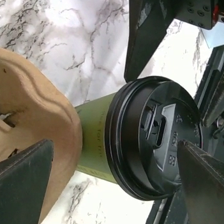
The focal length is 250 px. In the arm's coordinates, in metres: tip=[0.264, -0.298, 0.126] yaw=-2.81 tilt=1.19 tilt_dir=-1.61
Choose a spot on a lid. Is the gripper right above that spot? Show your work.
Lid: at (155, 136)
Spot straight below the gripper: (106, 145)
Gap right in the image ≈ 0.028 m
Gap up in the image ≈ 0.006 m
Image right, in the arm's axes = (cos(yaw), sin(yaw)) = (cos(-2.81), sin(-2.81)) = (-0.946, -0.326)
Image up, in the arm's axes = (-sin(yaw), cos(yaw)) = (0.326, -0.946)
Move = gap right × image right + gap up × image up = 0.028 × (-0.946, -0.326) + 0.006 × (0.326, -0.946) = (-0.025, -0.015) m
Target = tip + move = (0.264, -0.298) + (-0.025, -0.015) = (0.239, -0.313) m
Distance to move = √((-0.025)² + (-0.015)²) = 0.029 m
Lined up (within 0.02 m)? 0.029 ≥ 0.02, so no
